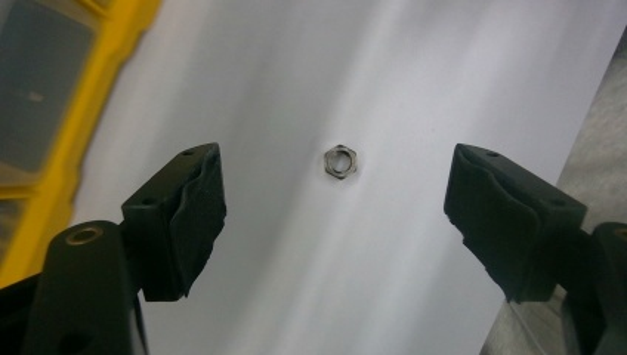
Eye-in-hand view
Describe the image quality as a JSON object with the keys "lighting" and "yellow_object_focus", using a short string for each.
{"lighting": "dim and uneven, with soft bright streaks on the white surface", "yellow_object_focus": "blurry"}
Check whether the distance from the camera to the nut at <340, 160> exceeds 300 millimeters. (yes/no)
No.
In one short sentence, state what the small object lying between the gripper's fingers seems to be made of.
It seems to be made of silvery metal.
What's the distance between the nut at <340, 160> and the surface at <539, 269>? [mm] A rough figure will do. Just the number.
152
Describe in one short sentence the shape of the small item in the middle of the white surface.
It is a hexagon with a round hole through its center.
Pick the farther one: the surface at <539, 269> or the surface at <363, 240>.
surface at <363, 240>
